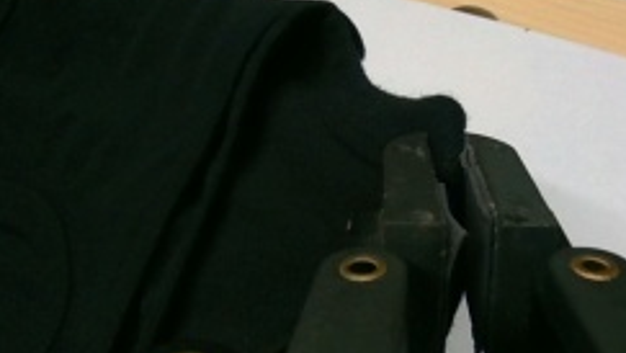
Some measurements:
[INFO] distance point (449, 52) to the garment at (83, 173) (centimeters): 25
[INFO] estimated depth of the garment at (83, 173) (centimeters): 24
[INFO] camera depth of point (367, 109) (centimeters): 19
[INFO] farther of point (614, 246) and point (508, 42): point (508, 42)
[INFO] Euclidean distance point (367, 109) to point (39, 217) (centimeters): 13
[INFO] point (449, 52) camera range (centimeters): 38
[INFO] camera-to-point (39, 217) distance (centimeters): 23
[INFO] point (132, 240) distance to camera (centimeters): 21
